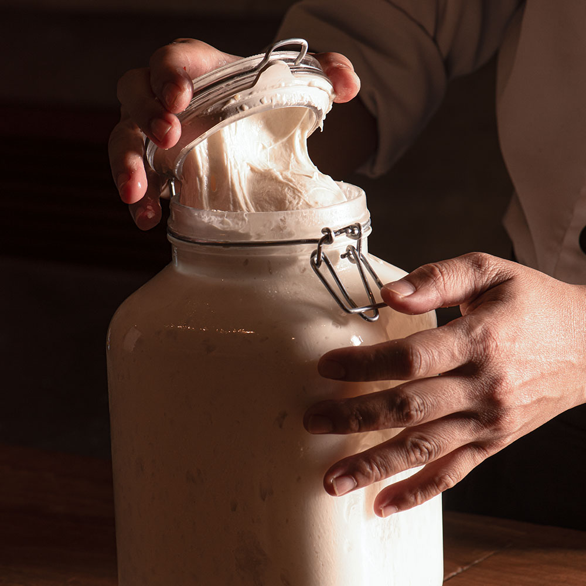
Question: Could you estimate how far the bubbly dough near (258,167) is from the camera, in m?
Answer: Maybe 0.63 m.

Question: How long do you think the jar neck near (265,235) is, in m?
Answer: It's about 0.10 m long.

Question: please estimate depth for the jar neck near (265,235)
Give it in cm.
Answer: It's 60 cm away.

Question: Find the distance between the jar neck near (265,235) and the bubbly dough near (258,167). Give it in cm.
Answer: Roughly 5 cm in a straight line.

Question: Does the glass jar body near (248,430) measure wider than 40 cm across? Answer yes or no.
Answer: no

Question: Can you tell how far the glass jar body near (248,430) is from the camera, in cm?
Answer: Somewhere near 59 cm.

